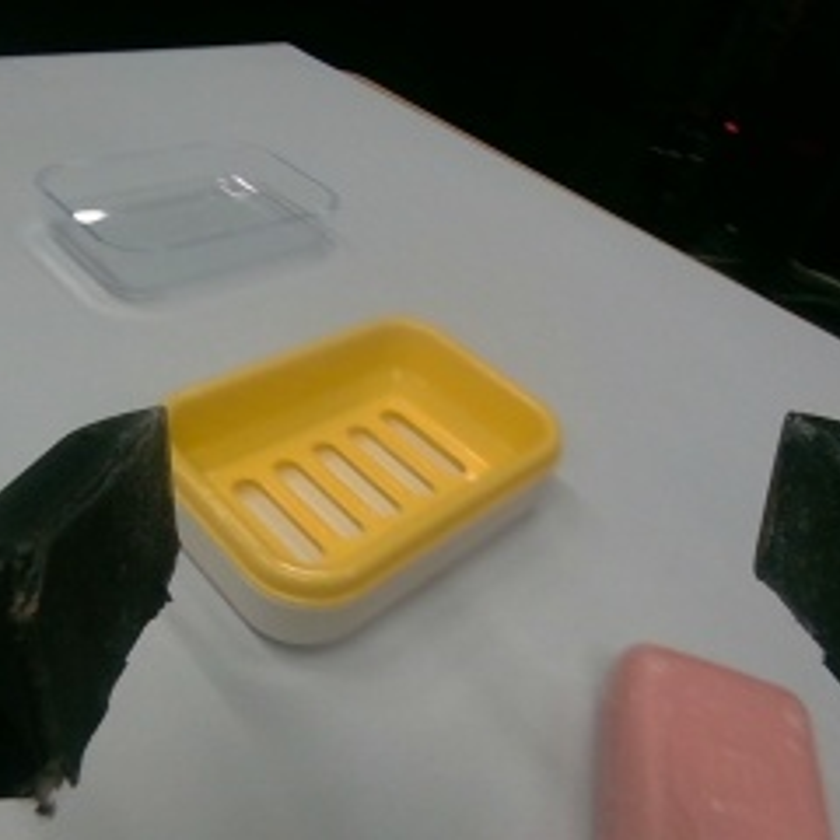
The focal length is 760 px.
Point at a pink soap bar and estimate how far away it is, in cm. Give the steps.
Pixel: (708, 764)
Edges: (603, 742), (813, 742)
Size in pixels = 813 - 603 = 210 px
Actual size: about 5.4 cm
Distance = focal length * actual size / size in pixels = 760 * 5.4 / 210 = 19.5 cm
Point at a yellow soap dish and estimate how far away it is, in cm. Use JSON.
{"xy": [362, 449], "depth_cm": 28.0}
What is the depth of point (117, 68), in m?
0.577
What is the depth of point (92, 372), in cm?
30.3
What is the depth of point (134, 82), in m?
0.558
